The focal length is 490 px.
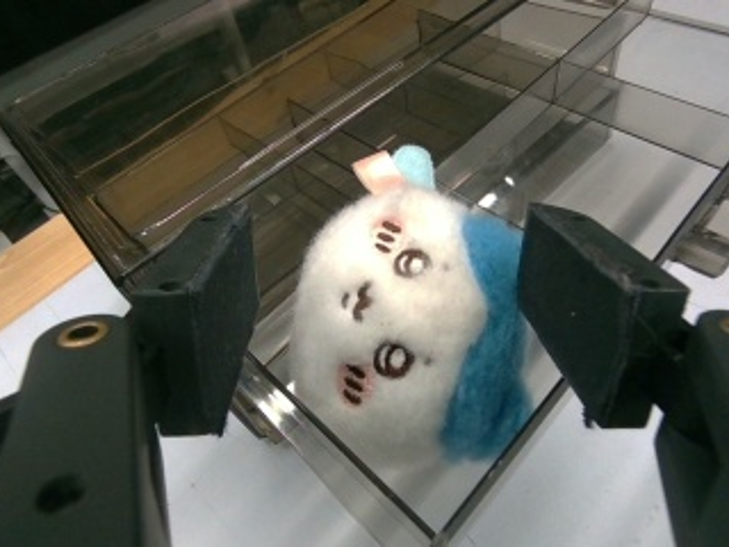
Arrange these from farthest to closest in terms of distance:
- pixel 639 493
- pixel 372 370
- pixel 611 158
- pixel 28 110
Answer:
pixel 611 158 > pixel 28 110 > pixel 639 493 > pixel 372 370

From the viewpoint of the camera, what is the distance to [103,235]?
125 millimetres

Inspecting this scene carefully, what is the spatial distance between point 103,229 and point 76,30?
60.91 inches

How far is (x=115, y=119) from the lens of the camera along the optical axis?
210mm

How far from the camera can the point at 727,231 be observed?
0.119m

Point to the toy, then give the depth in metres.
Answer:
(408, 313), 0.100 metres

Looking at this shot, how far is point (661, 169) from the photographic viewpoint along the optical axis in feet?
0.808

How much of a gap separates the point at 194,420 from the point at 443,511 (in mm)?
118

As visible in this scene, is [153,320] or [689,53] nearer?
[153,320]

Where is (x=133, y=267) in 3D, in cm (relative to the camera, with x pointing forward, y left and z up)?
(11.6, 5.5, 0.1)

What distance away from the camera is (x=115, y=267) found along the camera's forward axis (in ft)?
0.384

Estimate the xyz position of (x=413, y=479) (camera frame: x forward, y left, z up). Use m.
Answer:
(0.175, -0.017, -0.073)

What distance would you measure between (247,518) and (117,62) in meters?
0.187

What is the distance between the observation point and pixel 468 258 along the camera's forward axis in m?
0.105

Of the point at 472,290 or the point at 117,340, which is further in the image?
the point at 472,290

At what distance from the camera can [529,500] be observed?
0.165 meters

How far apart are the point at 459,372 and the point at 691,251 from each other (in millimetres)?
69

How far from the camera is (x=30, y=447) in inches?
2.12
